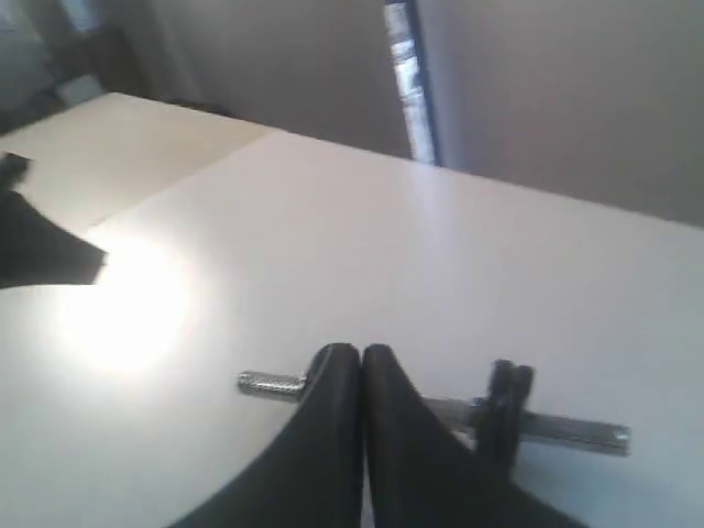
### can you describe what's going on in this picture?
a dark gripper is reaching in from the bottom over a pale tabletop, right by a shiny metal rod with a ridged end. another dark object pokes in from the left, next to a bright glare on the table. behind the table there are plain grey panels with a narrow bright gap between them.

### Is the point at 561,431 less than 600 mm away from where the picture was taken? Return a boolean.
True

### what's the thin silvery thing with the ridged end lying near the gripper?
it looks like a metal rod of some kind, maybe a tool or a bolt.

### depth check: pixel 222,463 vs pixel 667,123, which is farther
Pixel 667,123

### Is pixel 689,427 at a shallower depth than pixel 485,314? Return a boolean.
True

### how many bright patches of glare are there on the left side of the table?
there's one big patch of glare.

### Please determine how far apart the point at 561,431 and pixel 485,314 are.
171 mm

